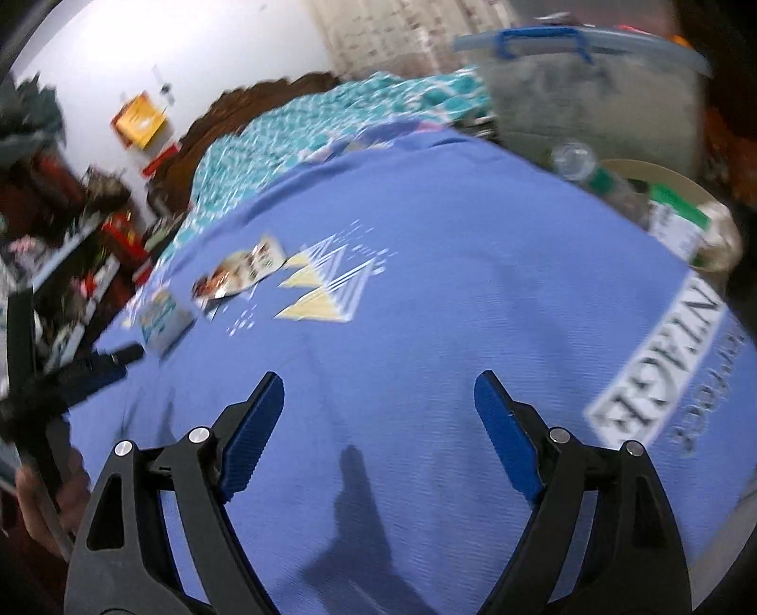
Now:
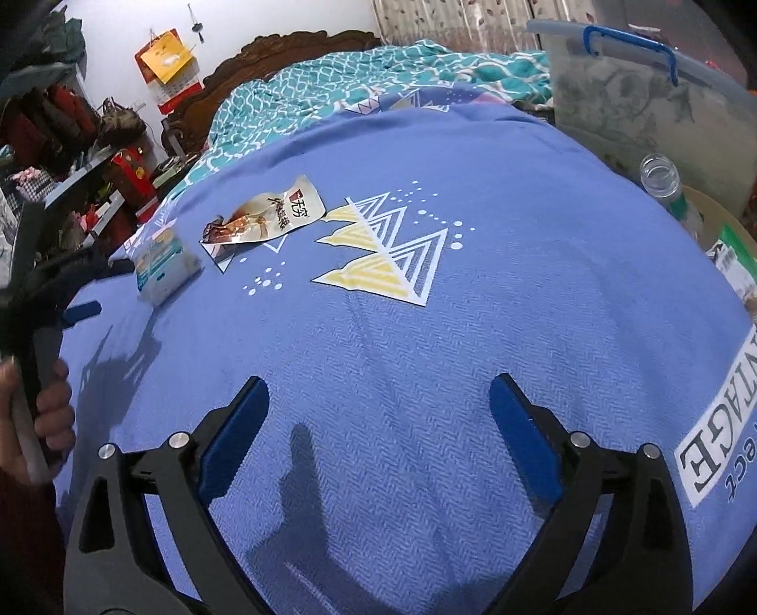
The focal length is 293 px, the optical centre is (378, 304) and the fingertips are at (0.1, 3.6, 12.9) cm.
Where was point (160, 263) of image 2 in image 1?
[160, 319]
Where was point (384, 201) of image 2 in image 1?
[329, 243]
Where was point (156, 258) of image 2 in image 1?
[156, 315]
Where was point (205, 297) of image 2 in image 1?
[198, 342]
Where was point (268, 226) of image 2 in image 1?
[243, 278]
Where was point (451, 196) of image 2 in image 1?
[381, 228]
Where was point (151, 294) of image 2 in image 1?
[155, 344]
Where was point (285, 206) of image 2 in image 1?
[255, 259]
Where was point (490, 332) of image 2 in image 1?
[401, 335]
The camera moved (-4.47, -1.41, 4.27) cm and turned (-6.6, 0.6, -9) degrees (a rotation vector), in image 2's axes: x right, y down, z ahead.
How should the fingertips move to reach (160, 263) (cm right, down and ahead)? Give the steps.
Match in image 1: (160, 319)
Lens distortion: too large to triangulate
Depth ≈ 21.7 cm
Right of the camera ≈ -20.4 cm
Down from the camera ≈ -3.8 cm
From the fingertips = (right, down, depth) - fingertips = (-20.4, -3.8, 21.7) - (0.1, 3.6, 12.9) = (-20.5, -7.4, 8.8) cm
Between the fingers? no
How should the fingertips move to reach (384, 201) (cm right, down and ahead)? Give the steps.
Match in image 1: (329, 243)
Lens distortion: small
Without the rotation = (329, 243) rotated by (6.6, -0.6, 9) degrees = (337, 199)
Parallax in x = 337 - 384 = -47 px
Pixels from centre = 337 - 378 = -41 px
Depth = (focal length * move right - pixels from centre * move ahead) / parallax = (293 * (-4.47) - (-41) * 4.27) / (-47) = (-1309.71 - (-175.07)) / (-47) = -1134.64 / (-47) = 24.1 cm
Right of the camera ≈ 0.6 cm
Down from the camera ≈ -8.8 cm
From the fingertips = (right, down, depth) - fingertips = (0.6, -8.8, 24.1) - (0.1, 3.6, 12.9) = (0.5, -12.4, 11.2) cm
Between the fingers? no
